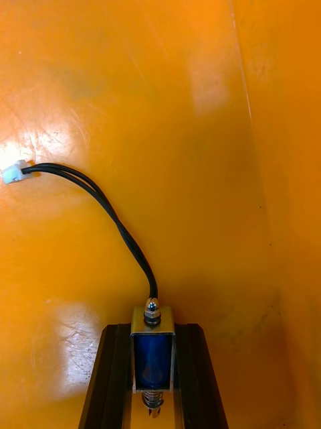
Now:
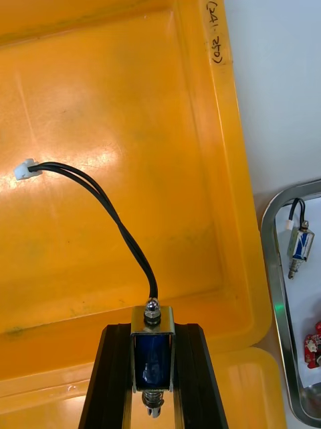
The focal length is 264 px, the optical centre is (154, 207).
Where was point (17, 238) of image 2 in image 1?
out of view
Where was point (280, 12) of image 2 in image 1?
out of view
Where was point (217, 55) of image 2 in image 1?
out of view
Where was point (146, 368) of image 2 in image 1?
moved
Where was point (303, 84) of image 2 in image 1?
out of view
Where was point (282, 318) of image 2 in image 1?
out of view
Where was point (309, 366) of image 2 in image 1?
out of view
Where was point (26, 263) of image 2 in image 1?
out of view
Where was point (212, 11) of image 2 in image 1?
out of view
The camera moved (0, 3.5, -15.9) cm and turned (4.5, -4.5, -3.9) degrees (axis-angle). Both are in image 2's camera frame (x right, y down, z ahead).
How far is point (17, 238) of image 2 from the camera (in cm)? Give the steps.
Same point in image 1: out of view, so can't triangulate
Depth by eye ≈ 26.1 cm
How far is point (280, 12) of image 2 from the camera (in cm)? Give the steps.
Same point in image 1: out of view, so can't triangulate
Depth by eye ≈ 23.4 cm
